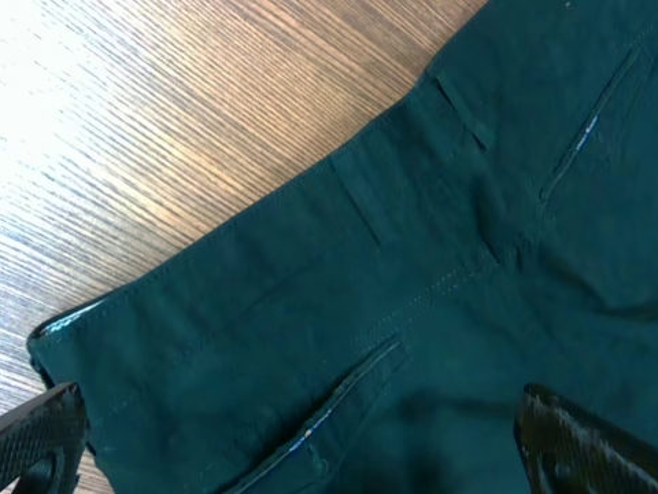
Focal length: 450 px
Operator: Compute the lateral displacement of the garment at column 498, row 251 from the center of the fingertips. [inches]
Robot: 4.3 inches to the right
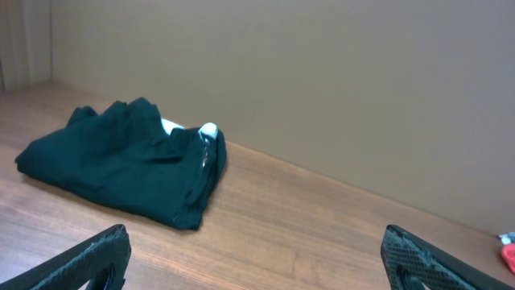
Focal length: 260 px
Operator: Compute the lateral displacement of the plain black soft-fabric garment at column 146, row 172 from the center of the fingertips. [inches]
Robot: 6.7 inches to the left
